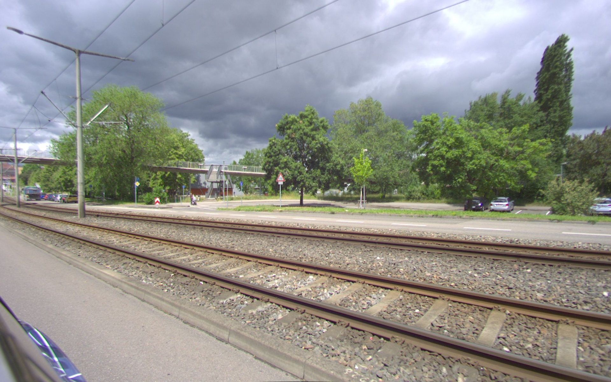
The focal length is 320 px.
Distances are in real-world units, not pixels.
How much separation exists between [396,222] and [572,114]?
143 feet

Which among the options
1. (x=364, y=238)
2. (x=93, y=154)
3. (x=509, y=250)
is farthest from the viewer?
(x=93, y=154)

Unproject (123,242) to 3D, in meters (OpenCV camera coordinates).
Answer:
(-5.76, 1.67, 10.30)

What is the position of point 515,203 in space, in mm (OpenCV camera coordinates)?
(24560, 1472, 36360)

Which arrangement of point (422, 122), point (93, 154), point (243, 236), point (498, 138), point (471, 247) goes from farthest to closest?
point (93, 154), point (498, 138), point (422, 122), point (243, 236), point (471, 247)

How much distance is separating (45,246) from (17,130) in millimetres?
42717

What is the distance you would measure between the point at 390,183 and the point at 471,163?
76.7 feet

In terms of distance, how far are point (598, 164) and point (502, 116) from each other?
461 inches

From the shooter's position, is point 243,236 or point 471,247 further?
point 243,236

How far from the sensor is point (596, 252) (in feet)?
21.0

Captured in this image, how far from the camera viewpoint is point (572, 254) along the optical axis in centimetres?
655

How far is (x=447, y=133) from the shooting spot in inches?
806

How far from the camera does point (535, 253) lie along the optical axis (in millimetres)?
5795

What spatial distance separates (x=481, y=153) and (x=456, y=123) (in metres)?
2.80

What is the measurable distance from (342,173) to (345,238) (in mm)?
30235

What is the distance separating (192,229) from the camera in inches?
484

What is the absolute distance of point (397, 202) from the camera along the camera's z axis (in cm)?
4441

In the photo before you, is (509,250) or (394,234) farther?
(394,234)

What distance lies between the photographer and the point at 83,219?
62.3ft

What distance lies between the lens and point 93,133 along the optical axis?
45498mm

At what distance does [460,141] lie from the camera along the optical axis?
769 inches

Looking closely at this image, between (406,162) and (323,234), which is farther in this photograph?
(406,162)

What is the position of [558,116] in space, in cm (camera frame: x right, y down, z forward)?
(3399, -948, 4187)
